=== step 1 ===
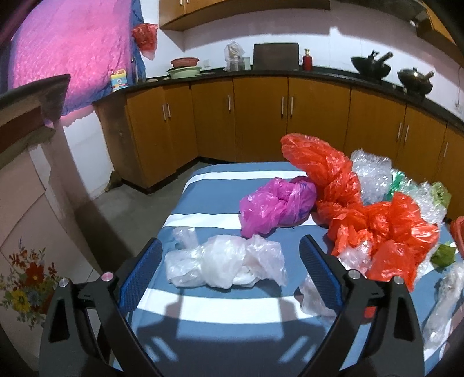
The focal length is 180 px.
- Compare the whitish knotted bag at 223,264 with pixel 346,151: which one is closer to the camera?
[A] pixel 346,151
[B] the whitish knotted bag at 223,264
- [B] the whitish knotted bag at 223,264
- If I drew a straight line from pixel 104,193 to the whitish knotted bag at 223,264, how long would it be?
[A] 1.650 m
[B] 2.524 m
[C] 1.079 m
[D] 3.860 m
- [A] 1.650 m
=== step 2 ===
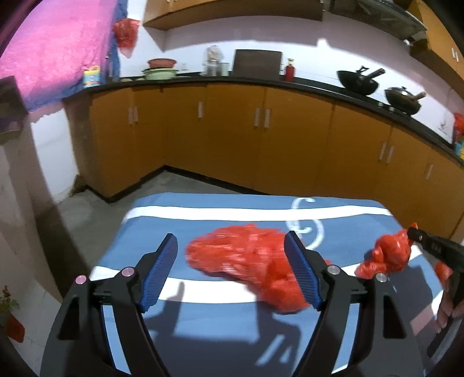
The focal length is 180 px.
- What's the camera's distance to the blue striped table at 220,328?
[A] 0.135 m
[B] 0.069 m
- [A] 0.135 m
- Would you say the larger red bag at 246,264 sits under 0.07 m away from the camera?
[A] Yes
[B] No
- [B] No
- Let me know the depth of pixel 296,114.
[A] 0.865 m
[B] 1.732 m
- [A] 0.865 m
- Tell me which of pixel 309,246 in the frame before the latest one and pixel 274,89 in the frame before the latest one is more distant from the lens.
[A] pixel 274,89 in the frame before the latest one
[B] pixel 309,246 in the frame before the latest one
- [A] pixel 274,89 in the frame before the latest one
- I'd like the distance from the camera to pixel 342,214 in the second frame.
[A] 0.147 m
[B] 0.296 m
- [B] 0.296 m
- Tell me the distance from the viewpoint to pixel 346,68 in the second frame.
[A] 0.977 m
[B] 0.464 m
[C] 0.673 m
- [A] 0.977 m
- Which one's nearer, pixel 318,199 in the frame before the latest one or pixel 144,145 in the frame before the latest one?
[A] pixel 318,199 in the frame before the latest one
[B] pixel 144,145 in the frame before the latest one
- [A] pixel 318,199 in the frame before the latest one
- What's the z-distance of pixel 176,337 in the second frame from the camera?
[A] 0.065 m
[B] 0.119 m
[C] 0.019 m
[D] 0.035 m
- [B] 0.119 m
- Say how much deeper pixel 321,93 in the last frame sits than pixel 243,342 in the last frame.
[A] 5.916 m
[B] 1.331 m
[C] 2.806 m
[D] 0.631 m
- [D] 0.631 m
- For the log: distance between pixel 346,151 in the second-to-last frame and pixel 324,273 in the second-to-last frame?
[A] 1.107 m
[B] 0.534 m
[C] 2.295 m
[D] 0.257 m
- [A] 1.107 m
